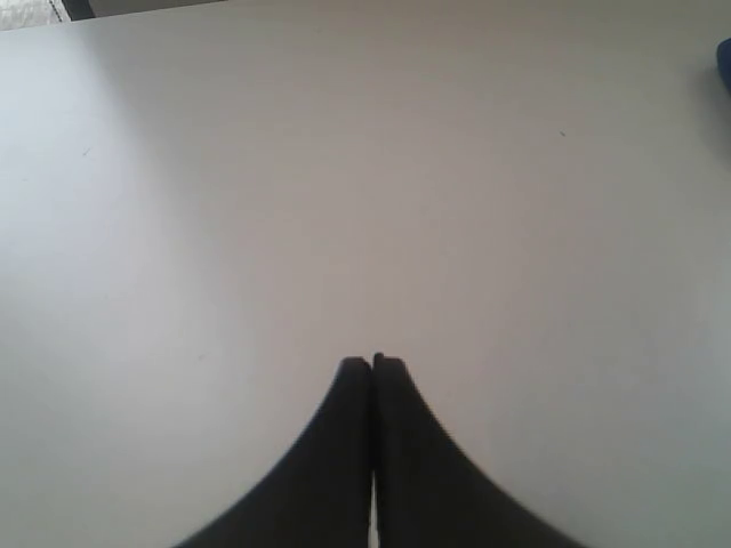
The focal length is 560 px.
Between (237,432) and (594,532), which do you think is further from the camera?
(237,432)

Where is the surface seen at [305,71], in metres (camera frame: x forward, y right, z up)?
(0.517, -0.053, 0.163)

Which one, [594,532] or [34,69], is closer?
[594,532]

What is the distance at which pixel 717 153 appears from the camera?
1.179ft

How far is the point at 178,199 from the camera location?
0.391 meters

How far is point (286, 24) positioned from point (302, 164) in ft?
0.870

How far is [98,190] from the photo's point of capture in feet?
1.334

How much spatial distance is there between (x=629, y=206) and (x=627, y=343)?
0.104m

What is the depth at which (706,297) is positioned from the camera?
0.282 meters

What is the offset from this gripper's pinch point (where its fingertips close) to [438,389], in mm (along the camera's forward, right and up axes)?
(138, 32, -33)

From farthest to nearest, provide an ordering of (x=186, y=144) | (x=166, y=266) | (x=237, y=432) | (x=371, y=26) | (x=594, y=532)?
1. (x=371, y=26)
2. (x=186, y=144)
3. (x=166, y=266)
4. (x=237, y=432)
5. (x=594, y=532)

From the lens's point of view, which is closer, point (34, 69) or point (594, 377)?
point (594, 377)

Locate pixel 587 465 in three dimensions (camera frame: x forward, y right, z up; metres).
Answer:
(0.226, 0.089, -0.086)

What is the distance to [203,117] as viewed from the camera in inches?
18.63

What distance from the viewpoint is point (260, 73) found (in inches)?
20.57

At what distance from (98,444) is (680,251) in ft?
1.004

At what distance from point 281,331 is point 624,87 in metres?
0.324

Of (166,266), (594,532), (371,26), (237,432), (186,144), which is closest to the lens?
(594,532)

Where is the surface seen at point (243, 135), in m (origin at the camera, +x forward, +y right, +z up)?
(0.445, -0.094, 0.090)

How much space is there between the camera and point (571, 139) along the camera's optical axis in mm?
392

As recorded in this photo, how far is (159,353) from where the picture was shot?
0.292 metres

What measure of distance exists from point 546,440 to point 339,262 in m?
0.148

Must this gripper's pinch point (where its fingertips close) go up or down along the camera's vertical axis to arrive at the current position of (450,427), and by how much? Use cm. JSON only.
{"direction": "down", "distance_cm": 4.5}

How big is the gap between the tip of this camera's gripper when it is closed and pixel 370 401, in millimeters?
25

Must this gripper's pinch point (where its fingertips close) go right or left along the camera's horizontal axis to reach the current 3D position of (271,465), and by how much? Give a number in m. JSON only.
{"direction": "left", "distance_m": 0.041}

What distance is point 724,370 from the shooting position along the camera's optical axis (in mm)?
252

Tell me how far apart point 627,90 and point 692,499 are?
0.312 metres
